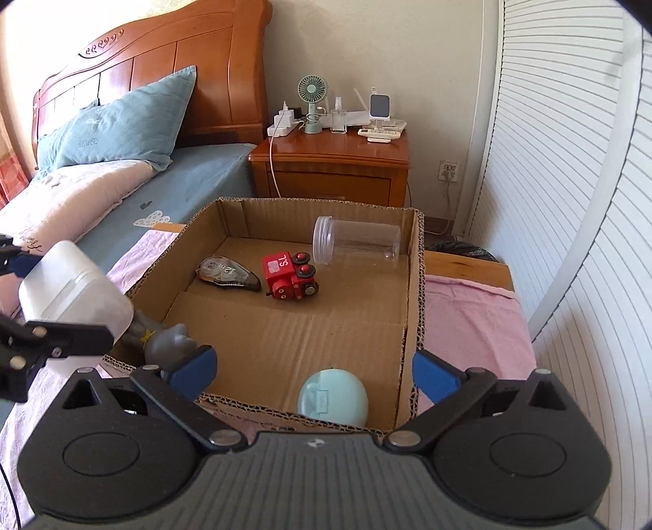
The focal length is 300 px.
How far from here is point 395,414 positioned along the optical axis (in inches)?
8.28

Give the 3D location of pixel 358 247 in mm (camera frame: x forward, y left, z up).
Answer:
(329, -47, 34)

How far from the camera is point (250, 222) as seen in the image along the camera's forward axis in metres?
0.378

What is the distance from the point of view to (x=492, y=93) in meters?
0.826

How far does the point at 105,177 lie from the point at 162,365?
0.757 metres

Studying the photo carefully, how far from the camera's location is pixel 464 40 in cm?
74.3

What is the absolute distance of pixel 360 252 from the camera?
332 millimetres

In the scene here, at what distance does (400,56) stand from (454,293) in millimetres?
1006

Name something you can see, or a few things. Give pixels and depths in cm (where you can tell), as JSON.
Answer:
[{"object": "white box", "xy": [73, 294], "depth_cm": 11.9}, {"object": "open cardboard box", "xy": [415, 285]}, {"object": "red toy train", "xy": [291, 277], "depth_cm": 29.3}, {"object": "wooden nightstand", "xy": [330, 163], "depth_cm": 81.3}, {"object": "pale teal ball", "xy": [333, 397], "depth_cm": 20.4}, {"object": "tape dispenser", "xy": [227, 273], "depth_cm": 32.7}]

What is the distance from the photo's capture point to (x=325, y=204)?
33.7 centimetres

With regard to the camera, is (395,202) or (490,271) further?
(395,202)

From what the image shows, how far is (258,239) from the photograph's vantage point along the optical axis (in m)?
0.392

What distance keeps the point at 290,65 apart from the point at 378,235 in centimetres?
101.4

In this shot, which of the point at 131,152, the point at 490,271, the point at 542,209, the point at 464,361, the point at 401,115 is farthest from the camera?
the point at 401,115

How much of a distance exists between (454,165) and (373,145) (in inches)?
18.62

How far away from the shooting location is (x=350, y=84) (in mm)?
975

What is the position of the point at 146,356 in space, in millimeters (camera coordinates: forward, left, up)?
(223, 143, -66)

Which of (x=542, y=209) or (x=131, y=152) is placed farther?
(x=131, y=152)
